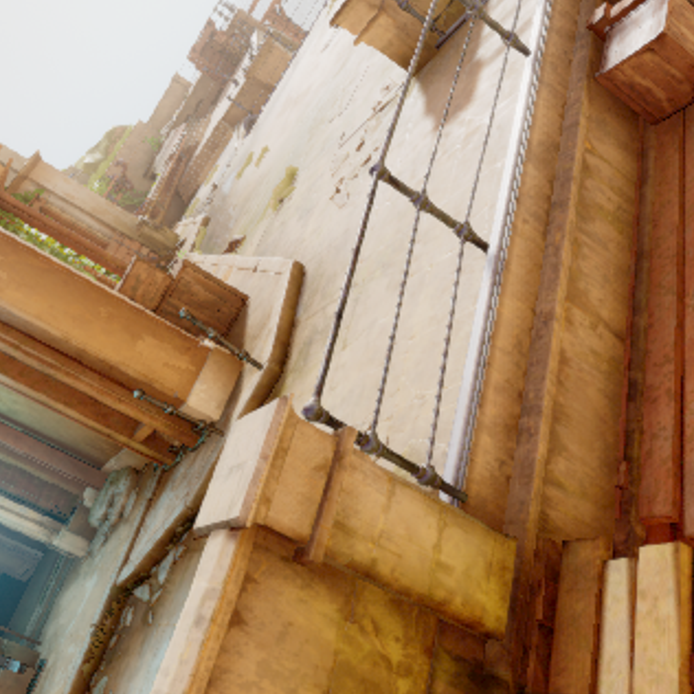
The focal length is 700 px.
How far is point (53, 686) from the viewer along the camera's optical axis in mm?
7631

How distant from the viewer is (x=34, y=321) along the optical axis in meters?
6.78

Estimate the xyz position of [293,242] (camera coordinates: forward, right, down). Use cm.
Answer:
(928, -76, -139)

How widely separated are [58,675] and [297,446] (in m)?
6.35

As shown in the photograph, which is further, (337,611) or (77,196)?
(77,196)

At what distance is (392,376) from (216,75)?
29.8m

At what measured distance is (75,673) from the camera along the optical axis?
7113 mm

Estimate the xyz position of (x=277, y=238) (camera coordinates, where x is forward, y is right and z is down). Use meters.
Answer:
(10.15, -1.05, -1.59)

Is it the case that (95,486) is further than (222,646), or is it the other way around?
(95,486)

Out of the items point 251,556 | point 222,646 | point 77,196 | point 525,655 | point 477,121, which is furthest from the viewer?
point 77,196

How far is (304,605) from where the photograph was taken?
3.09m

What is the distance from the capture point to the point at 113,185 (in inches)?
1070

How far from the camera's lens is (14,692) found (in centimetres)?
846

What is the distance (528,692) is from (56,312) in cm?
548

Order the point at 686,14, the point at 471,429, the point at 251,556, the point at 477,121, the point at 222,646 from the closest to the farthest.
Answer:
the point at 222,646 < the point at 251,556 < the point at 471,429 < the point at 686,14 < the point at 477,121

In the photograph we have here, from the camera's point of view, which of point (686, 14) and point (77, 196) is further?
point (77, 196)

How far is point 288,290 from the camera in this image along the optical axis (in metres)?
7.78

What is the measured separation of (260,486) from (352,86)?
929 cm

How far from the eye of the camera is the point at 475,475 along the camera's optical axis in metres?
3.88

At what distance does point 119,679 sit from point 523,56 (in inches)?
263

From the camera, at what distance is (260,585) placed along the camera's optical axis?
300 cm

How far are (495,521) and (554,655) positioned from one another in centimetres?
66

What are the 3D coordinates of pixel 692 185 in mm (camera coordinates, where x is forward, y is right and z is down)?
(5204, 2340, -1123)
